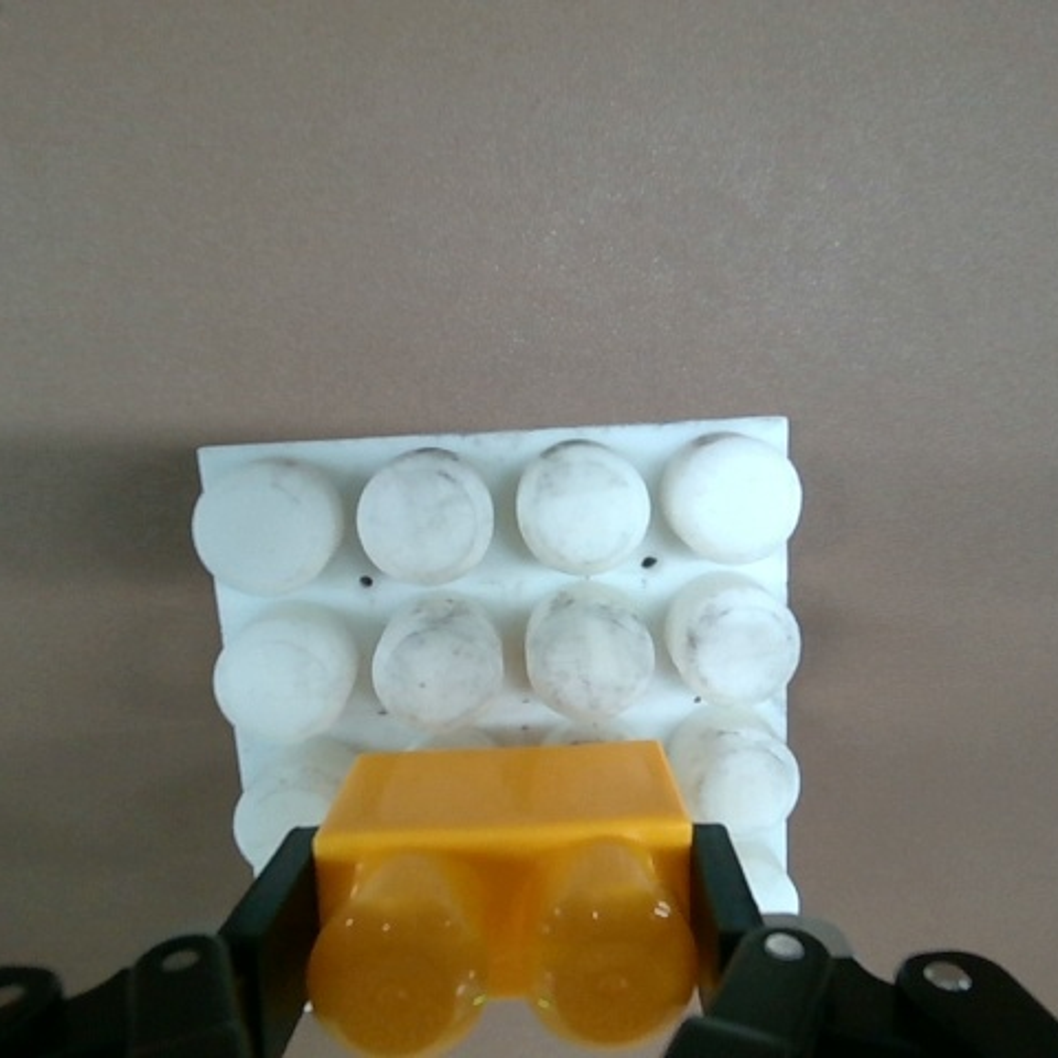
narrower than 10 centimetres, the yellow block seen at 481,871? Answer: yep
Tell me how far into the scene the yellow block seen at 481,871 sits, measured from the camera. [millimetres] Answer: 138 millimetres
